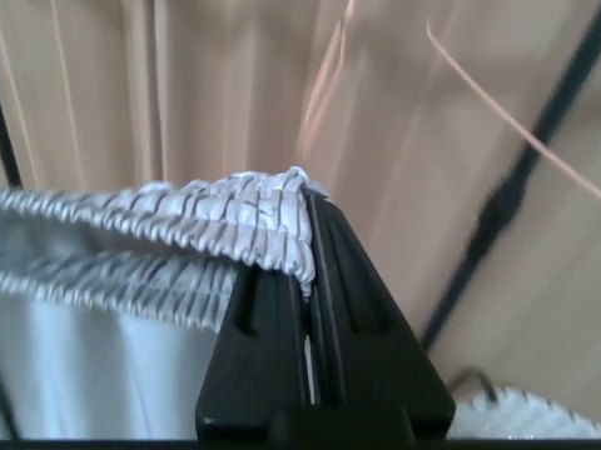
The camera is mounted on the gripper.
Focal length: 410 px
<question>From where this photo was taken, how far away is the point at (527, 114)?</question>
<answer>about 679 mm</answer>
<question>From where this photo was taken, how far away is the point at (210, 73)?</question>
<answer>about 714 mm</answer>
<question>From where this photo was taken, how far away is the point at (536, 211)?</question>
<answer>about 783 mm</answer>
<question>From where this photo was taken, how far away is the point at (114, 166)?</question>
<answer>about 864 mm</answer>
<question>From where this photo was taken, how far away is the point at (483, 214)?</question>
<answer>about 798 mm</answer>
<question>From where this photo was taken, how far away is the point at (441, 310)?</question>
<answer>about 956 mm</answer>
